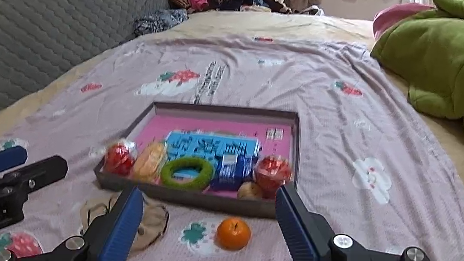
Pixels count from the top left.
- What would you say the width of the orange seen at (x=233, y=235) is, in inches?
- 1.5 inches
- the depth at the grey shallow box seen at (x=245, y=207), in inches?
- 12.5 inches
